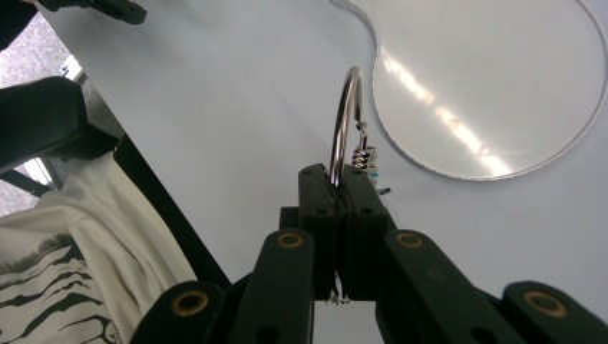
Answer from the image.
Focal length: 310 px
If I'm looking through this camera, how far away is the spot at 69,290? Give it in cm.
About 36.0cm
closer to camera: the spot at 224,310 or the spot at 55,235?
The spot at 224,310
Would you say the spot at 49,62 lies more than 300cm from where the camera is? Reply YES or NO.
NO
Can you tell how far the spot at 88,310 is from the camera? Give it in cm.
About 35.5cm
depth of the spot at 115,182
Give it in cm.
About 43.8cm
I need the actual distance from the spot at 205,98 to the spot at 55,235, not the on-screen one. Give it in cm.
About 28.0cm
Range to the spot at 205,98? Give it in cm.
About 33.3cm
